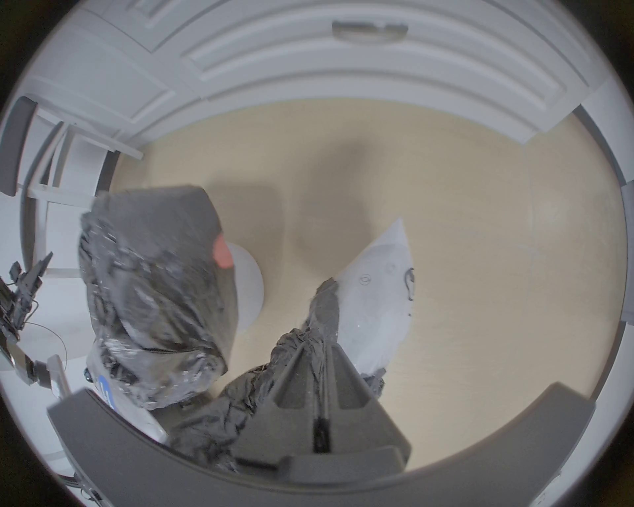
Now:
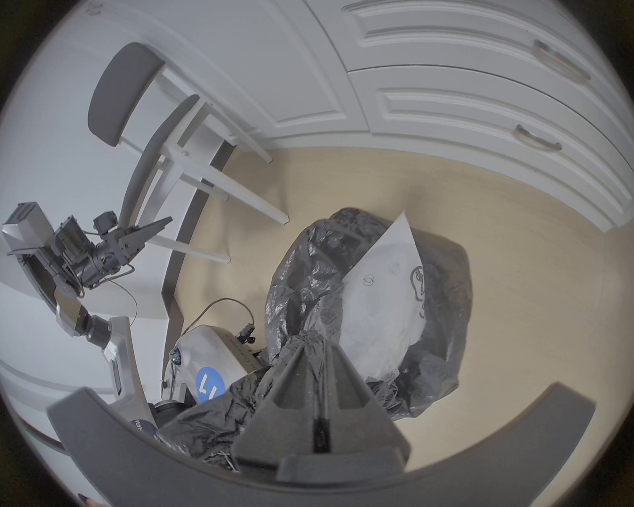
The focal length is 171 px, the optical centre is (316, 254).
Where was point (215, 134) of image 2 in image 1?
[96, 146]
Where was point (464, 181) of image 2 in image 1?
[304, 116]
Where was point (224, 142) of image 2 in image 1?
[107, 151]
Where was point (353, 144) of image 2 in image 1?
[200, 116]
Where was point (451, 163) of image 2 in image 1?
[292, 102]
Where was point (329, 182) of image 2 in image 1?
[180, 163]
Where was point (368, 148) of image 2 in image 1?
[213, 115]
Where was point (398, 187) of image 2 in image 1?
[235, 146]
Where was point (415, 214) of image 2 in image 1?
[250, 168]
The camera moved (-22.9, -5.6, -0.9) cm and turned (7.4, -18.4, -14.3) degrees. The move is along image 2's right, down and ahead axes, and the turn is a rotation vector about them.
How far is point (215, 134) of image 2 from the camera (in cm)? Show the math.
Match in image 1: (96, 146)
Lens distortion: too large to triangulate
Depth: about 85.9 cm
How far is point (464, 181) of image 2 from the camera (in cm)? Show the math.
Match in image 1: (304, 116)
Lens distortion: too large to triangulate
Depth: about 32.9 cm
